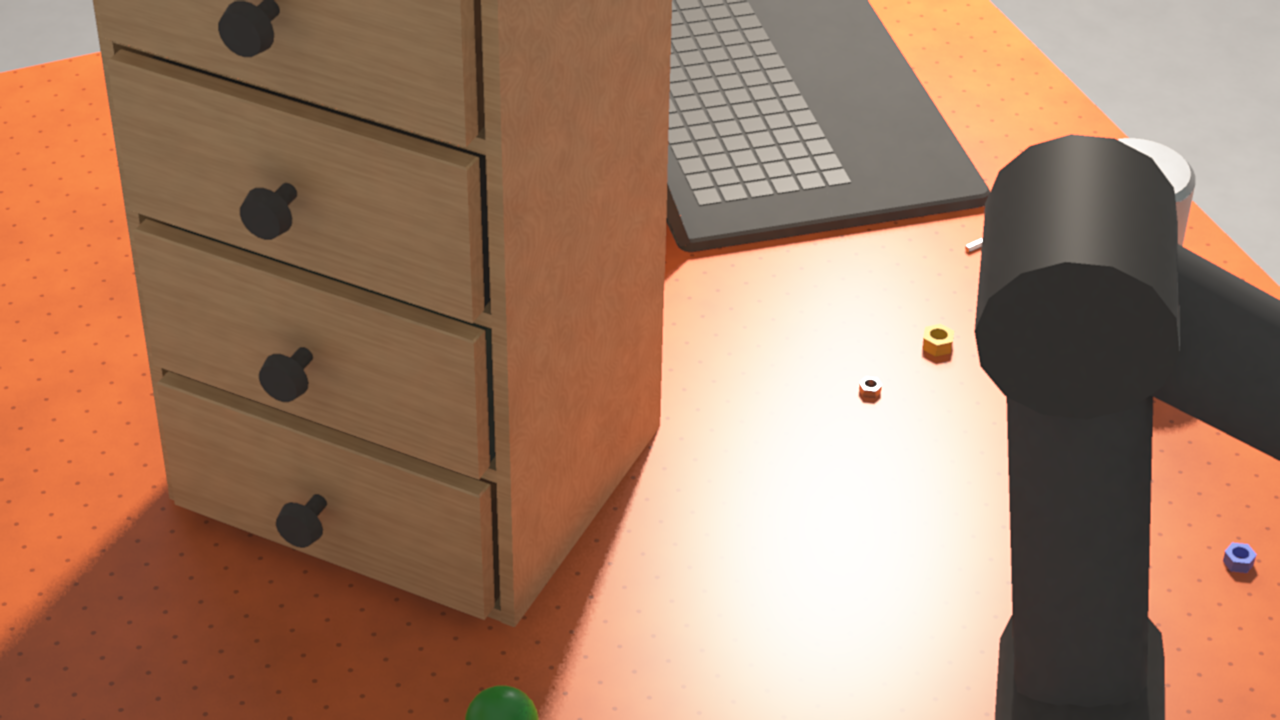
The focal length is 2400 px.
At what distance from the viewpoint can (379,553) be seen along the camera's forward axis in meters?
1.370

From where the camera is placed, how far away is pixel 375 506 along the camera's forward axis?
134.6cm

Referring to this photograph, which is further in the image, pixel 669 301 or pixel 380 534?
pixel 669 301

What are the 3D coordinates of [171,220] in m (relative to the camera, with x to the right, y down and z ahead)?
(-0.250, -0.074, 1.279)

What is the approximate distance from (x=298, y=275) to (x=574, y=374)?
0.169 meters

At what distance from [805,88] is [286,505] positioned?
0.607 meters

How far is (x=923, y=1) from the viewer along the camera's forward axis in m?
1.895

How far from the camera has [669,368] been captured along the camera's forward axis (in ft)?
5.084

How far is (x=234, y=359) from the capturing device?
4.346 ft

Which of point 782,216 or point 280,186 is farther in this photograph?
point 782,216

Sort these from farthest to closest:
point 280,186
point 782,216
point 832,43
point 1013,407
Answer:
point 832,43, point 782,216, point 280,186, point 1013,407

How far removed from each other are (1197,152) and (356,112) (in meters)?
2.024

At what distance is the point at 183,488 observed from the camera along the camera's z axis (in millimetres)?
1418

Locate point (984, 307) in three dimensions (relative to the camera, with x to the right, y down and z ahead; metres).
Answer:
(0.131, -0.020, 0.912)

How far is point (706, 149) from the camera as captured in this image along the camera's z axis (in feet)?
5.623

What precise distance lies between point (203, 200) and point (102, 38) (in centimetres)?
9.8

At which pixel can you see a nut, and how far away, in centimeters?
(870, 383), 153.7 centimeters

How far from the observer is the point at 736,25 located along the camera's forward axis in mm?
1842
